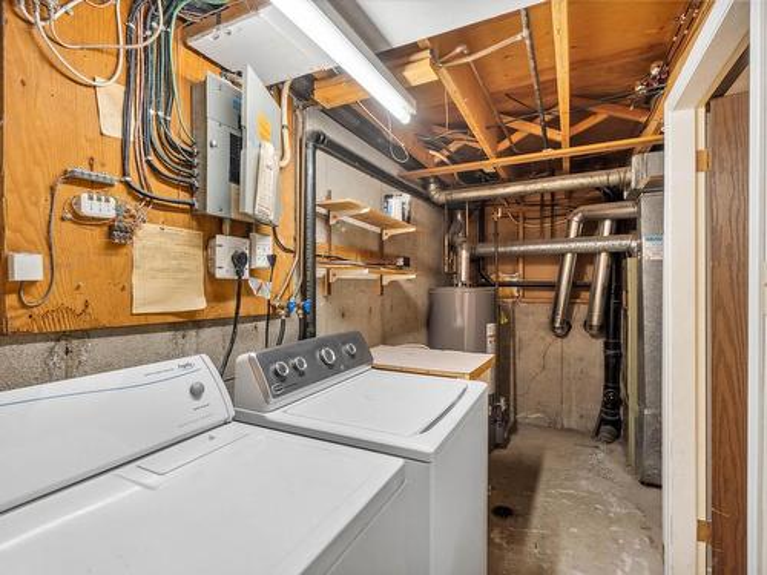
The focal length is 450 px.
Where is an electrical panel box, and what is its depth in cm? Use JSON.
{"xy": [237, 149], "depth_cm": 148.0}
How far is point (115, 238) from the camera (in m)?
1.198
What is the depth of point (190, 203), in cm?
138.3
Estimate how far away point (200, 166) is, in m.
1.398
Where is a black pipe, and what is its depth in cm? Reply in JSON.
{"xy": [612, 359], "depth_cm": 315.8}
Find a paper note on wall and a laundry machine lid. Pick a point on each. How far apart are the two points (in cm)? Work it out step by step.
Paper note on wall: pixel (167, 270), depth ~ 132.3 cm
Laundry machine lid: pixel (384, 402), depth ~ 135.4 cm
Difference in the image plane ~ 74.4 cm
Depth difference = 135.4 - 132.3 = 3.1 cm
Straight-line distance = sqrt(difference in the image plane**2 + depth difference**2) = sqrt(74.4**2 + 3.1**2) = 74.5 cm
